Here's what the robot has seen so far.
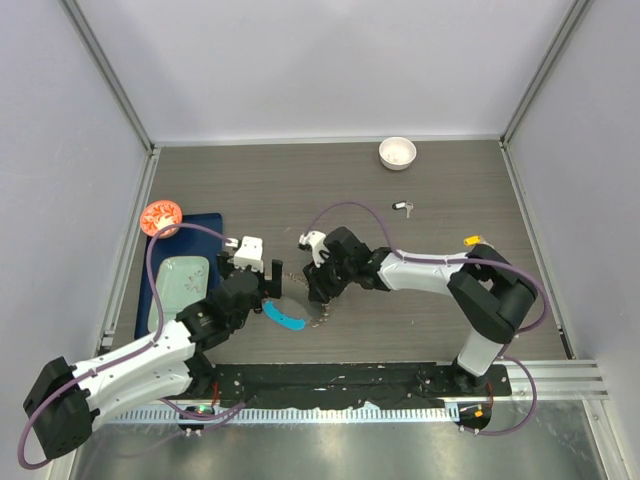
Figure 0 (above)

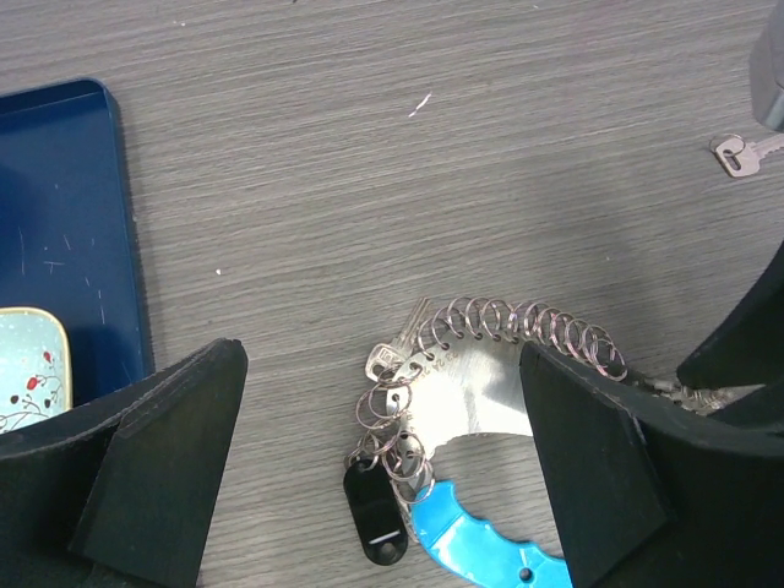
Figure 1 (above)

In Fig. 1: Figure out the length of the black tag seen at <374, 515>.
4.8 centimeters
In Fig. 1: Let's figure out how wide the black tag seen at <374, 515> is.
2.2 centimeters
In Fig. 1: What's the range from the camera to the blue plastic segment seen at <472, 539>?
22.0 centimeters
